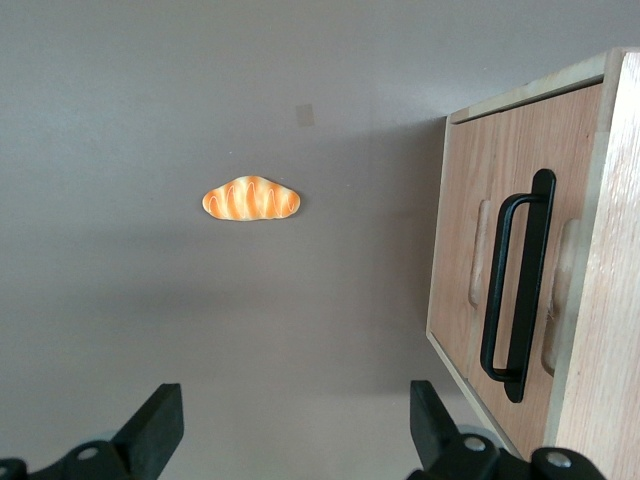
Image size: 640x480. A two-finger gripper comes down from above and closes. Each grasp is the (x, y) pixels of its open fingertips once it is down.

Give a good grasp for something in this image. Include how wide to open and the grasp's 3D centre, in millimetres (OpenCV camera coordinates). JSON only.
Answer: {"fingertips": [[252, 169], [253, 225]], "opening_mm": 80, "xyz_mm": [-102, -69, 563]}

